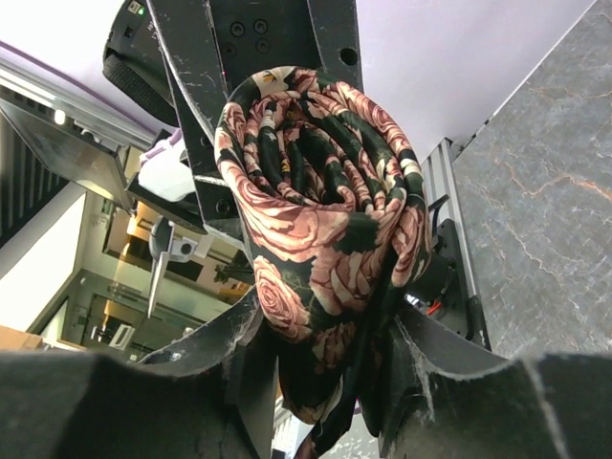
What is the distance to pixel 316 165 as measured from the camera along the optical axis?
123 millimetres

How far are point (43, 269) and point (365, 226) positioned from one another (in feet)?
15.310

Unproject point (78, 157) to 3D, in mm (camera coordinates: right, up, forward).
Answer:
(-429, 137, 804)

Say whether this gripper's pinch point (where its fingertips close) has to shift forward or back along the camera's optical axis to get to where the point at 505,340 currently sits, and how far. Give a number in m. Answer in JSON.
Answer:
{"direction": "forward", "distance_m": 0.234}

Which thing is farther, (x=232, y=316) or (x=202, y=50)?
(x=202, y=50)

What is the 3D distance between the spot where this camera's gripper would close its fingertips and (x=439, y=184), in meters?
0.560

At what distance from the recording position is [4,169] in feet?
10.949

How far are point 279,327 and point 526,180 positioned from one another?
17.73 inches

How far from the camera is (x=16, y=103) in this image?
75.6 cm

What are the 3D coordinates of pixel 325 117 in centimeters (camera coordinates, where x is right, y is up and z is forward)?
(0.7, 3.7, 13.5)

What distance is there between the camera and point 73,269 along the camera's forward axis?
455.7cm

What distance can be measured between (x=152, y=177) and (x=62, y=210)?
4.064 meters

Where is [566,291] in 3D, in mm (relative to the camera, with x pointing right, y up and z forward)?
(226, -53, 343)

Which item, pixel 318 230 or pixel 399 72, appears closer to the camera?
pixel 318 230

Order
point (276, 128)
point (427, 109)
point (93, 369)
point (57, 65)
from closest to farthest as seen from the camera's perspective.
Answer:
point (93, 369)
point (276, 128)
point (427, 109)
point (57, 65)

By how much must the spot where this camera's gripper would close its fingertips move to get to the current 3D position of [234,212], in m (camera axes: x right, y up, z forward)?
(-0.038, 0.025, 0.037)

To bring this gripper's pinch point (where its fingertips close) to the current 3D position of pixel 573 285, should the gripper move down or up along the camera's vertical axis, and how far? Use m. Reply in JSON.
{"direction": "down", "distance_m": 0.031}

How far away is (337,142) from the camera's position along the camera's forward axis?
128mm

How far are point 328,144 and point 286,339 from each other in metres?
0.059

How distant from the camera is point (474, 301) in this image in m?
0.450

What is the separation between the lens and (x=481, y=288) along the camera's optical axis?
451mm

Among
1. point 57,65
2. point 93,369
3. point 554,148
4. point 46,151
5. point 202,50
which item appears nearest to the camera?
point 93,369

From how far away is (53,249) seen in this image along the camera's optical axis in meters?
4.035

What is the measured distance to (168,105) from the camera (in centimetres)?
27.7

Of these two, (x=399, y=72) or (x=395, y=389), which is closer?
(x=395, y=389)

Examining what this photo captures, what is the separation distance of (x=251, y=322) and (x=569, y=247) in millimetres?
366

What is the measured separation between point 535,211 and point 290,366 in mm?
407
